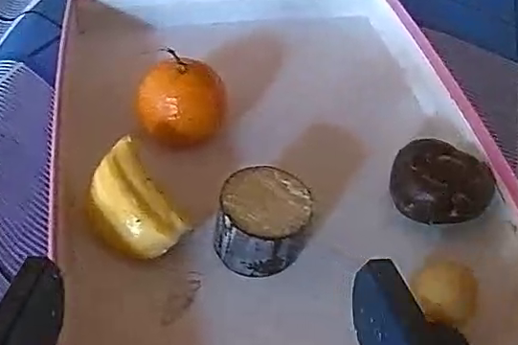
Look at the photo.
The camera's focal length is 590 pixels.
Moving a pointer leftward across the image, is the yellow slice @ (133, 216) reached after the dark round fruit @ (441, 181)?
Yes
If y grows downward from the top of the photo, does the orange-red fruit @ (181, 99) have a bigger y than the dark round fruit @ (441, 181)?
No
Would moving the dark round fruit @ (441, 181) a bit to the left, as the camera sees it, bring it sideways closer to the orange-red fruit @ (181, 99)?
Yes
